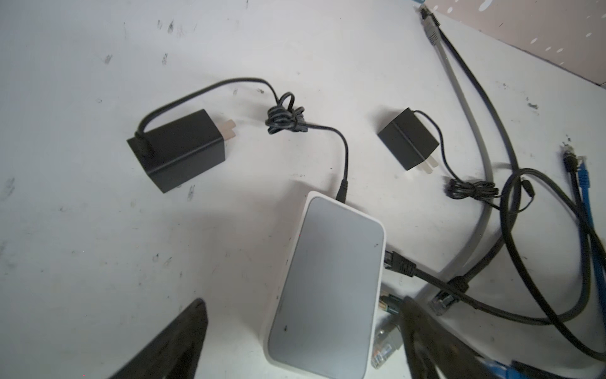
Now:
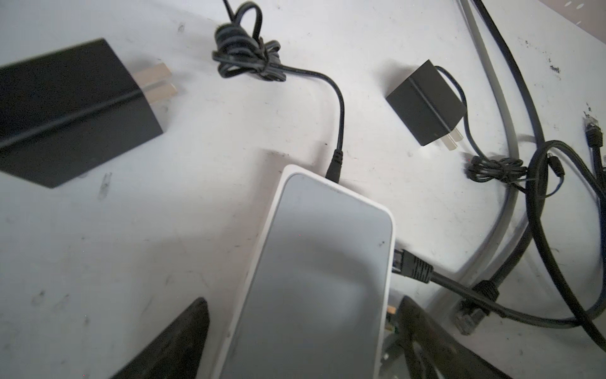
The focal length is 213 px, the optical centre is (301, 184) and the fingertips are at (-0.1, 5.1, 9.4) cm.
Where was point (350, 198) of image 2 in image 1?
[354, 213]
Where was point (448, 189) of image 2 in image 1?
[428, 204]
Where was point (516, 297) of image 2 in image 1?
[488, 293]
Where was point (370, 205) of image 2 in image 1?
[368, 218]
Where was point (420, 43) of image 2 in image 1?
[407, 92]
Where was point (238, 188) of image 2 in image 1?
[272, 198]
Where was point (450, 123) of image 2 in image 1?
[424, 153]
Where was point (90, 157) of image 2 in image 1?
[187, 175]
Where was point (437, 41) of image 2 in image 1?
[421, 89]
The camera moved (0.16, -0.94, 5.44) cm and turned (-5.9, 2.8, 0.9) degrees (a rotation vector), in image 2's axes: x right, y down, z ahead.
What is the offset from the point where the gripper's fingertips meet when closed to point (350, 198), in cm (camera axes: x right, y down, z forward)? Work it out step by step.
Same point in image 1: (354, 213)
Lens distortion: small
Without the rotation = (354, 213) rotated by (5.9, -2.8, -0.9) degrees = (343, 190)
Disparity in y = 190 − 198 = -8 px, too small to triangulate
Depth ≈ 11.4 cm
Right of the camera = (x − centre x) × depth / focal length = (350 − 301) × 11.4 / 213 = 2.6 cm
Down from the camera = (y − centre y) × depth / focal length = (198 − 184) × 11.4 / 213 = 0.7 cm
From the fingertips = (right, down, depth) − fingertips = (2.6, 0.7, 11.4) − (-0.1, 5.1, 9.4) = (2.7, -4.4, 2.0) cm
Between the fingers? no
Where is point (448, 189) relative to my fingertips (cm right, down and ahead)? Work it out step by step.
Same point in image 1: (428, 204)
Lens distortion: small
Without the rotation = (428, 204) rotated by (5.9, -2.8, -0.9) degrees = (414, 180)
Disparity in x = 414 − 448 = -34 px
Pixels from centre = 414 − 301 = 113 px
Depth = (focal length × move right − pixels from centre × move ahead) / disparity = (213 × 0.16 − 113 × 5.44) / (-34) = (34.08 − 614.72) / (-34) = -580.64 / (-34) = 17.1 cm
Right of the camera = (x − centre x) × depth / focal length = (448 − 301) × 17.1 / 213 = 11.8 cm
Down from the camera = (y − centre y) × depth / focal length = (189 − 184) × 17.1 / 213 = 0.4 cm
From the fingertips = (right, down, depth) − fingertips = (11.8, 0.4, 17.1) − (-0.1, 5.1, 9.4) = (11.9, -4.7, 7.7) cm
Between the fingers? no
